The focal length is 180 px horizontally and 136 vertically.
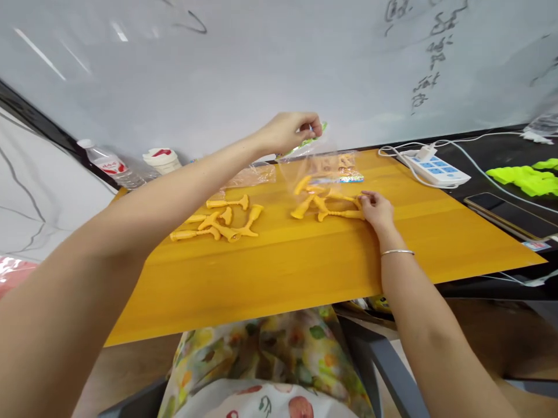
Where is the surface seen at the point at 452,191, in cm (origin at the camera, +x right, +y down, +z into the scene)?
(49.6, -6.7, 52.7)

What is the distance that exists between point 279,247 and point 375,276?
20.3 centimetres

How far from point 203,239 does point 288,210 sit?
238 millimetres

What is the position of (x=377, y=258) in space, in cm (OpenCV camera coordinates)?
(20.9, 13.8, 39.2)

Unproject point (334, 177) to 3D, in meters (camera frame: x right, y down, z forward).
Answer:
(0.167, -0.126, 0.559)

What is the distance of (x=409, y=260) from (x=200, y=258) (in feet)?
1.32

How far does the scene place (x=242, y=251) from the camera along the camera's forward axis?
0.40 metres

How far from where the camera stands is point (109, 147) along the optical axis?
54.4 cm

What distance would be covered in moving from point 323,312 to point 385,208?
45.4 cm

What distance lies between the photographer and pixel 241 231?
45.3 centimetres

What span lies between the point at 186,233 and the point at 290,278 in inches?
11.41

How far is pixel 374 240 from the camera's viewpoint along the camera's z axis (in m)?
0.42

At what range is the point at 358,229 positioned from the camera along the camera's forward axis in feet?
1.44

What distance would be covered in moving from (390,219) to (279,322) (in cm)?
43.7

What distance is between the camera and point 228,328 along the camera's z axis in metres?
0.48

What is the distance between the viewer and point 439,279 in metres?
0.40

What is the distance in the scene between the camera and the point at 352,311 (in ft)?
2.48

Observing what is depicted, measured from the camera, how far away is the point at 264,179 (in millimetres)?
581
